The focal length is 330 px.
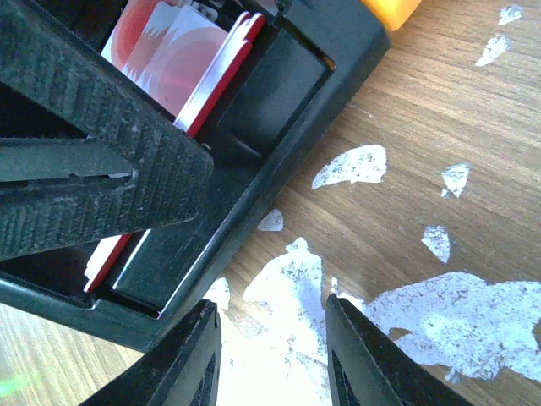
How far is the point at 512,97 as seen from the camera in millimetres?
92

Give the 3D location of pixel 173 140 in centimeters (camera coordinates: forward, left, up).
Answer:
(6.2, 1.9, 1.2)

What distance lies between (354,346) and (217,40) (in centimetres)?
12.8

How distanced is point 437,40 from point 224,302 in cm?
12.0

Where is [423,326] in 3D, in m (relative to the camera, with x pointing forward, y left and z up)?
(0.095, -0.044, -0.035)

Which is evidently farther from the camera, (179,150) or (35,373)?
(35,373)

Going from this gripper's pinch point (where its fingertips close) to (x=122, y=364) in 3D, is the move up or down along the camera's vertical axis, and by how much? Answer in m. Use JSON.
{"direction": "down", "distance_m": 0.045}

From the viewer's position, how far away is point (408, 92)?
10.7cm

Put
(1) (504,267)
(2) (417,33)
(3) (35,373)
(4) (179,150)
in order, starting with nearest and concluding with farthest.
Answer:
(4) (179,150) → (1) (504,267) → (2) (417,33) → (3) (35,373)

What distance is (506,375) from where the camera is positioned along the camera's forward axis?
83 mm

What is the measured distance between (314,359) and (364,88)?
94 millimetres

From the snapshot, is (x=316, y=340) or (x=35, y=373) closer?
(x=316, y=340)

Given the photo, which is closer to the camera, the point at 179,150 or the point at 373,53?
the point at 179,150

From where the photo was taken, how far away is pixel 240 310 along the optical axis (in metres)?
0.128

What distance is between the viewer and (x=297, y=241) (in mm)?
120

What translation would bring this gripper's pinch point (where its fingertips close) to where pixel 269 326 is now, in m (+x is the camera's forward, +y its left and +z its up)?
(0.025, 0.001, -0.011)

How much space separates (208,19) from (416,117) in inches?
3.96

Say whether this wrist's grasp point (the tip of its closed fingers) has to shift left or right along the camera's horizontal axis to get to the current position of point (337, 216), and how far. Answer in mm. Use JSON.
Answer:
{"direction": "right", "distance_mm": 22}

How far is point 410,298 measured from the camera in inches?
3.84

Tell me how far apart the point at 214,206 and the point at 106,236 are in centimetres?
4.0

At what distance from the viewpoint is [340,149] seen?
11.6 centimetres

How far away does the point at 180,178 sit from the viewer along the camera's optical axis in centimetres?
6.4

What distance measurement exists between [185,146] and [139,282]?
0.061m

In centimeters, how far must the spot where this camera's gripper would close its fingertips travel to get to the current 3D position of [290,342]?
2.6

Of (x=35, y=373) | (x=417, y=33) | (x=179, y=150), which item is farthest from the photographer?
(x=35, y=373)

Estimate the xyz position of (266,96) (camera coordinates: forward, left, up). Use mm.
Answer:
(95, 1, 31)

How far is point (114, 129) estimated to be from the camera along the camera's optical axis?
0.184ft
